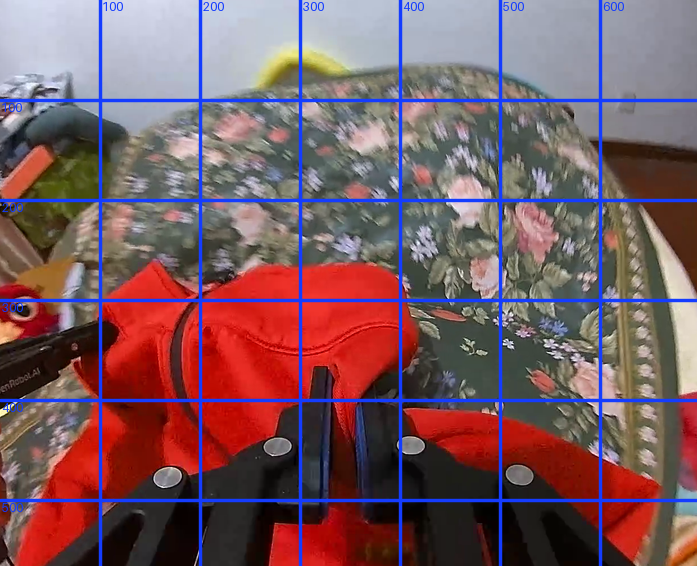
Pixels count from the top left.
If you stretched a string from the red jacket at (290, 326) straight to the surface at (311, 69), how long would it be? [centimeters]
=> Approximately 113.9 cm.
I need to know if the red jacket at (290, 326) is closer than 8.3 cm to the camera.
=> No.
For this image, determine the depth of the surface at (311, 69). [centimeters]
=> Approximately 100.4 cm.
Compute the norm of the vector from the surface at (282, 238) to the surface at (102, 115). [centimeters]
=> Approximately 146.4 cm.
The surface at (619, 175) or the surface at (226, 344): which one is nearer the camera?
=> The surface at (226, 344).
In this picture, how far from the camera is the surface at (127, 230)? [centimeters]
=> Approximately 38.8 cm.
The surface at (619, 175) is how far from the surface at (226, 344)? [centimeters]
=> Approximately 142.1 cm.
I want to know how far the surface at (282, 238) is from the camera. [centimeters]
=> Approximately 36.2 cm.
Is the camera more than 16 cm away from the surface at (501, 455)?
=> No.
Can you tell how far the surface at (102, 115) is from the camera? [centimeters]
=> Approximately 113.9 cm.
